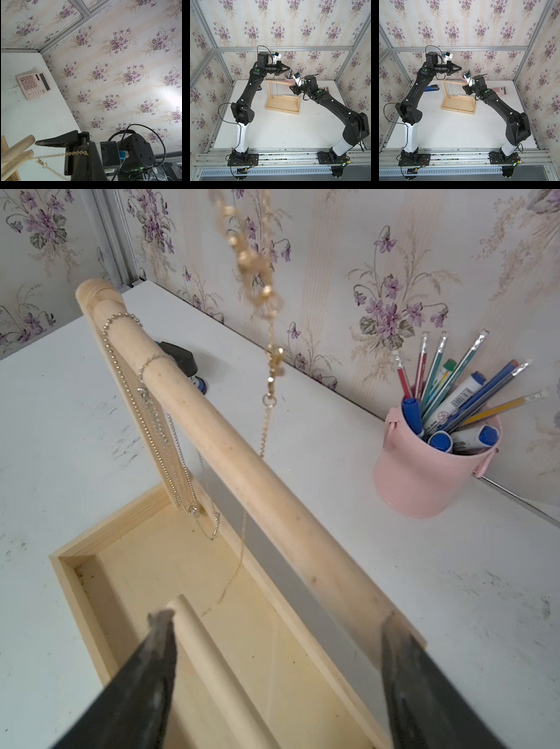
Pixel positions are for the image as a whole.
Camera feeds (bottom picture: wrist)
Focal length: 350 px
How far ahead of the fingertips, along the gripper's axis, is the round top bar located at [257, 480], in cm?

About 5.2 cm, forward only.

